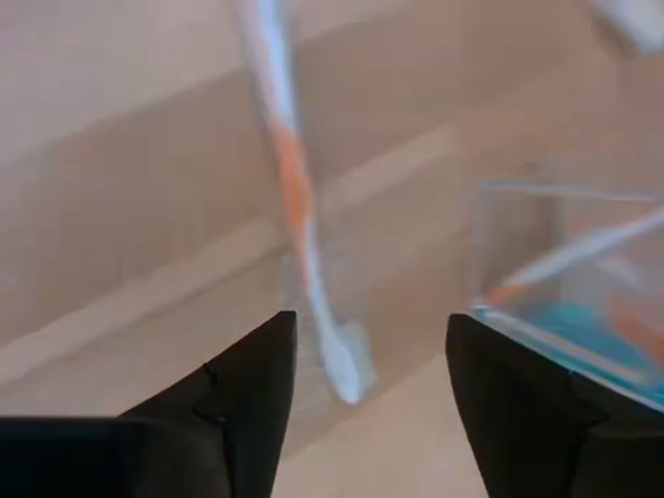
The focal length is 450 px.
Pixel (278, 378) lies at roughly 3.3 in from the camera.
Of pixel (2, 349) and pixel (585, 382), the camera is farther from pixel (2, 349).
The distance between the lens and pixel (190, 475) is 1.8 in.
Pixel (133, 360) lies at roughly 5.9 in from the camera.
